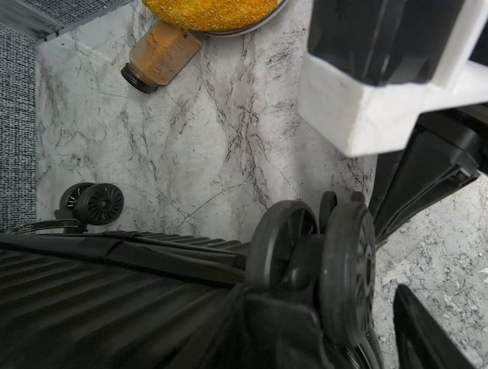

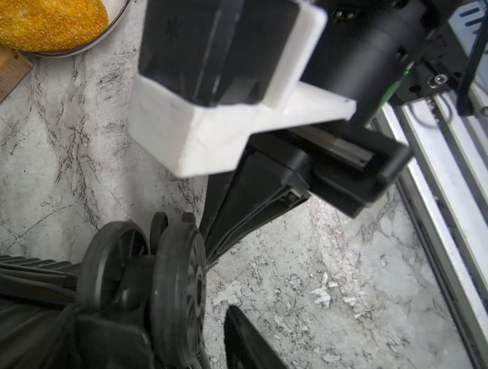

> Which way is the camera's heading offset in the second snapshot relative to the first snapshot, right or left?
right
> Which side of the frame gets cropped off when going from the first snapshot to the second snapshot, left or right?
left
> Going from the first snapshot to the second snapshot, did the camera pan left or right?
right
